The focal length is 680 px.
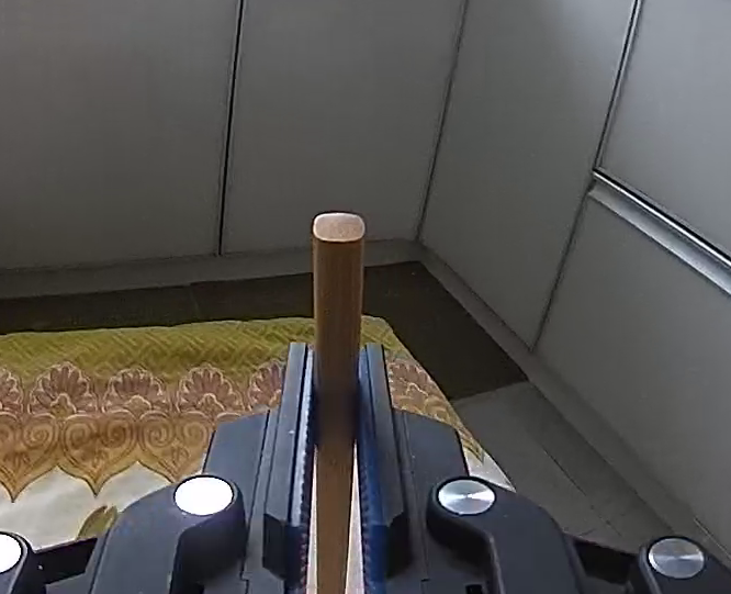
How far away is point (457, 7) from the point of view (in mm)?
1080

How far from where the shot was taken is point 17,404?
480 millimetres

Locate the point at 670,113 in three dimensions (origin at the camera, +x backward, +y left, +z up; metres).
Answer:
(-0.761, -0.382, 0.217)

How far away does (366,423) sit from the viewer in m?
0.10

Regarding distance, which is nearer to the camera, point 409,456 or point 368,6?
point 409,456

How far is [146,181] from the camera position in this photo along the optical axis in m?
1.03

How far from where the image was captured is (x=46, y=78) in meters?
0.86

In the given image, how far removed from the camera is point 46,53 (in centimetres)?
83.8

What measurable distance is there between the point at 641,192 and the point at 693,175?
8.9 cm

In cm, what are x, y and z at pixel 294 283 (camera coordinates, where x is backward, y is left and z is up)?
(-125.6, 13.1, 2.4)

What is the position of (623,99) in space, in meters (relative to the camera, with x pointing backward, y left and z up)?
(-0.825, -0.346, 0.253)

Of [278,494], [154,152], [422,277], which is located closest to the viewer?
[278,494]

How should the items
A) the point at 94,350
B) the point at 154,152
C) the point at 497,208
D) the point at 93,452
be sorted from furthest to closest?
the point at 497,208
the point at 154,152
the point at 94,350
the point at 93,452

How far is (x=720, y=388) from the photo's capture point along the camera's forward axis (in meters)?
0.75

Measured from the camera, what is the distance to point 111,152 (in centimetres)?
97.0

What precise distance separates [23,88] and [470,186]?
0.76 metres

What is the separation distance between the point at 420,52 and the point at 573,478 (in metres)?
0.74

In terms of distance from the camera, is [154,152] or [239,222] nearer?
[154,152]

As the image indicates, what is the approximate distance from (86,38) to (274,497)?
3.093ft

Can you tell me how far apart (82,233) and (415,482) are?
1052 millimetres

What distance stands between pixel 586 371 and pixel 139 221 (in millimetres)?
740

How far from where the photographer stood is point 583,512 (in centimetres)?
91.1

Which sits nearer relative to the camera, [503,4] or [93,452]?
[93,452]
